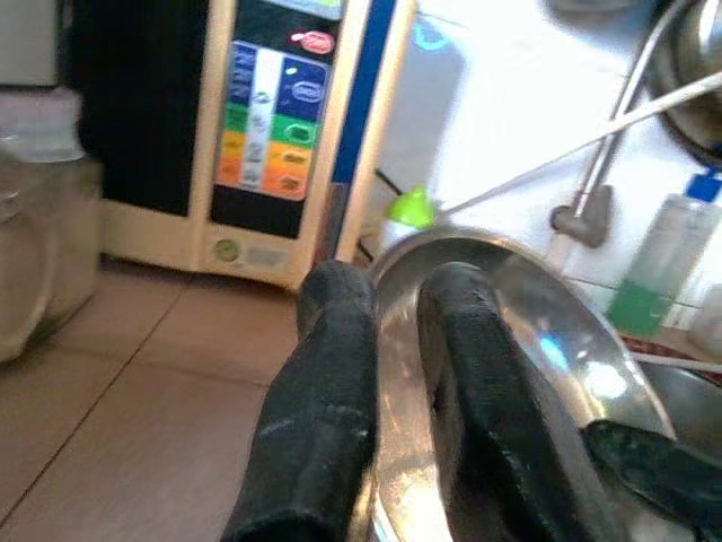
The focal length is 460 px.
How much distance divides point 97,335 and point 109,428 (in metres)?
0.085

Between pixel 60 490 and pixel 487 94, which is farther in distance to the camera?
pixel 487 94

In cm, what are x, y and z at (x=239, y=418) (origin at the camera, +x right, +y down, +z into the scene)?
(-7.3, 8.6, 26.5)

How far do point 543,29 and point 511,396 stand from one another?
1.710 feet

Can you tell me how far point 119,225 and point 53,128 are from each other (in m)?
0.128

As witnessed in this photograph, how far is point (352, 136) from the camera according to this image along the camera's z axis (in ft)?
1.113

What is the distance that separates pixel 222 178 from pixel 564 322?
0.256 m

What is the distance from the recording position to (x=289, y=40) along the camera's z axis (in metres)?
0.311

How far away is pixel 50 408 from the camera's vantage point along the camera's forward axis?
239 mm

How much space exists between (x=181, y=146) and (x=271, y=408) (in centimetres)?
31.3

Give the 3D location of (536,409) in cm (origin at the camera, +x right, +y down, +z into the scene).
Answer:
(2.3, 1.8, 6.1)

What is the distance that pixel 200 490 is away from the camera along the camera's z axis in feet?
0.713

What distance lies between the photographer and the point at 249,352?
1.067 feet

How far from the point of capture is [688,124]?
1.614 feet

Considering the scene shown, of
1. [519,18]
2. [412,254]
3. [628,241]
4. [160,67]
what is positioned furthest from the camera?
[628,241]

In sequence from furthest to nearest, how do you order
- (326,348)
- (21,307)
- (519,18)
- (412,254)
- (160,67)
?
(519,18)
(160,67)
(21,307)
(412,254)
(326,348)

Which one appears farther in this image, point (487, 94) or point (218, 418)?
point (487, 94)

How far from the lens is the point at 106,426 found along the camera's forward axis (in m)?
0.238

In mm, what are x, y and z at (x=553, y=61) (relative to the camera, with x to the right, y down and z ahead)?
(205, -227, 486)

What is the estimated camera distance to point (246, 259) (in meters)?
0.368

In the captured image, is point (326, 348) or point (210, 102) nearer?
point (326, 348)

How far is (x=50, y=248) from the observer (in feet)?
0.822

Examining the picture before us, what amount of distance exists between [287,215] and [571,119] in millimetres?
356
